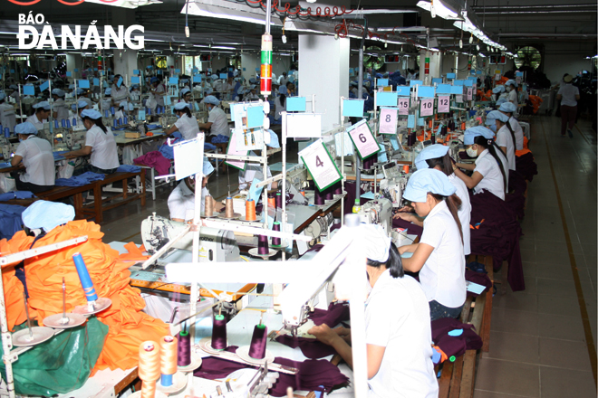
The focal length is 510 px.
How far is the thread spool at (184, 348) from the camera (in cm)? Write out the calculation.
Endpoints: (183, 330), (183, 366)
Actual span ≈ 15.1 cm
Span in the image = 366 − 330 = 36 px
Depth = focal length × actual span ÷ span in the image = 510 × 15.1 ÷ 36 = 213.9 cm
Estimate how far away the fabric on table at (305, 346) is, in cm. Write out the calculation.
Endpoints: (275, 339), (336, 353)
Actual span ≈ 32.6 cm
Span in the image = √((336 − 275)² + (353 − 339)²) = 63 px
Depth = focal length × actual span ÷ span in the image = 510 × 32.6 ÷ 63 = 263.9 cm
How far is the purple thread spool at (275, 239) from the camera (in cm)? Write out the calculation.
Endpoints: (276, 221), (276, 247)
Actual span ≈ 17.4 cm
Span in the image = 247 − 221 = 26 px
Depth = focal length × actual span ÷ span in the image = 510 × 17.4 ÷ 26 = 341.3 cm
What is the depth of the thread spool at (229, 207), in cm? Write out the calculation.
Endpoints: (228, 196), (229, 218)
Actual span ≈ 19.6 cm
Span in the image = √((229 − 228)² + (218 − 196)²) = 22 px
Depth = focal length × actual span ÷ span in the image = 510 × 19.6 ÷ 22 = 454.4 cm
